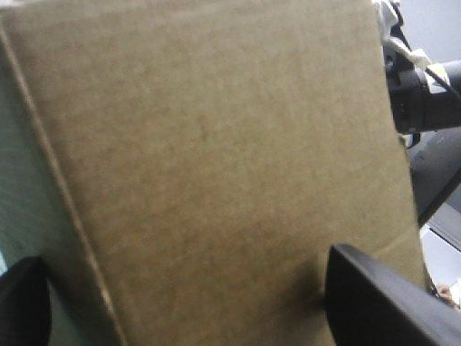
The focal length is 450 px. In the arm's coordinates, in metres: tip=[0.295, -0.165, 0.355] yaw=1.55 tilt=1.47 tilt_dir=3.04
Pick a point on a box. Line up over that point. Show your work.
Box: at (203, 152)
Going straight down, the gripper lands at: (187, 283)
Error right in the image ≈ -0.021 m (measured parallel to the ground, though from here the point appears right of the landing spot)
Error up in the image ≈ -0.002 m
Image right, in the arm's axes = (cos(yaw), sin(yaw)) = (cos(1.55), sin(1.55)) = (0.021, 1.000)
Image up, in the arm's axes = (-sin(yaw), cos(yaw)) = (-1.000, 0.021)
Move = error right · image right + error up · image up = -0.021 · (0.021, 1.000) + (-0.002) · (-1.000, 0.021) = (0.002, -0.021) m
New position = tip + move = (0.295, -0.165) + (0.002, -0.021) = (0.297, -0.186) m
Distance to move = √(0.002² + (-0.021)²) = 0.021 m
Lined up already (within 0.02 m)? 0.021 ≥ 0.02, so no
